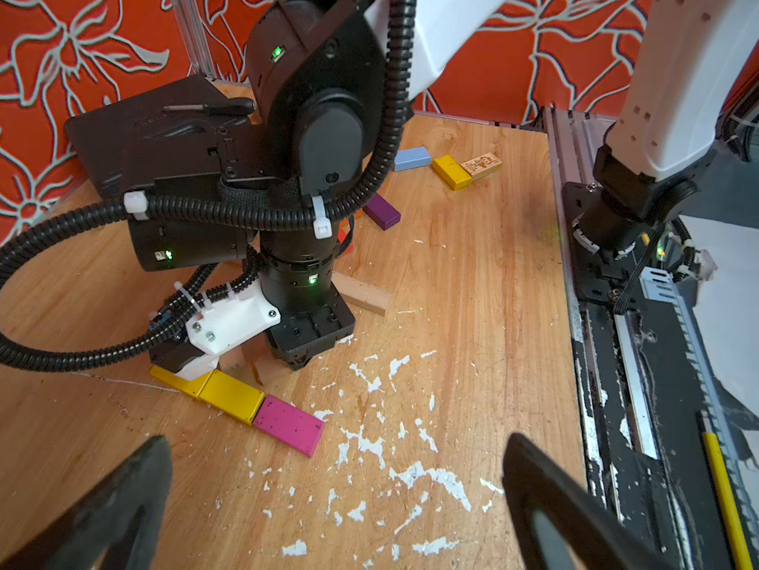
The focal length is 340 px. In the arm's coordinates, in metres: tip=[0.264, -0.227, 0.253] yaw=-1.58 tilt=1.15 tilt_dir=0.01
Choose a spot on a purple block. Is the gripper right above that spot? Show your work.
Purple block: at (282, 421)
Going straight down, the gripper lands at: (349, 515)
Offset right in the picture ≈ -0.061 m
Offset up in the picture ≈ 0.066 m
Picture right, in the arm's axes = (cos(yaw), sin(yaw)) = (cos(-1.58), sin(-1.58)) = (-0.009, -1.000)
Picture up, in the arm's axes = (-sin(yaw), cos(yaw)) = (1.000, -0.009)
Move = offset right × picture right + offset up × picture up = -0.061 × (-0.009, -1.000) + 0.066 × (1.000, -0.009) = (0.067, 0.060) m
Goal = tip + move = (0.264, -0.227) + (0.067, 0.060) = (0.331, -0.167) m
Length of the move = √(0.067² + 0.060²) = 0.090 m
Lined up (within 0.02 m)? 0.090 ≥ 0.02, so no
